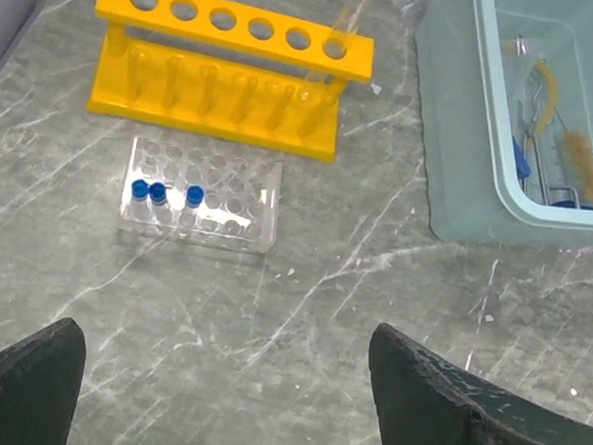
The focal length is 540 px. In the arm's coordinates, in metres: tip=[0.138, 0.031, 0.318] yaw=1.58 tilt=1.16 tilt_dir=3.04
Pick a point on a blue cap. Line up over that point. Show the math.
Blue cap: at (196, 193)
Going straight down, the gripper lands at: (150, 376)
Error right in the picture ≈ 0.021 m
Error up in the picture ≈ 0.129 m
Picture right, in the arm's axes = (cos(yaw), sin(yaw)) = (cos(1.58), sin(1.58)) = (-0.009, 1.000)
Picture up, in the arm's axes = (-sin(yaw), cos(yaw)) = (-1.000, -0.009)
Move = error right × picture right + error up × picture up = 0.021 × (-0.009, 1.000) + 0.129 × (-1.000, -0.009) = (-0.129, 0.020) m
Goal = tip + move = (0.138, 0.031) + (-0.129, 0.020) = (0.009, 0.051) m
Length of the move = √((-0.129)² + 0.020²) = 0.131 m
Lined up to begin with (within 0.02 m)? 0.131 ≥ 0.02, so no
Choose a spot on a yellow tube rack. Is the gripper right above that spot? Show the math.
Yellow tube rack: at (170, 86)
Going straight down, the gripper lands at: (150, 376)
Error right in the picture ≈ 0.000 m
Error up in the picture ≈ 0.240 m
Picture right, in the arm's axes = (cos(yaw), sin(yaw)) = (cos(1.58), sin(1.58)) = (-0.009, 1.000)
Picture up, in the arm's axes = (-sin(yaw), cos(yaw)) = (-1.000, -0.009)
Move = error right × picture right + error up × picture up = 0.000 × (-0.009, 1.000) + 0.240 × (-1.000, -0.009) = (-0.240, -0.002) m
Goal = tip + move = (0.138, 0.031) + (-0.240, -0.002) = (-0.102, 0.029) m
Length of the move = √((-0.240)² + (-0.002)²) = 0.240 m
Lined up (within 0.02 m)? 0.240 ≥ 0.02, so no
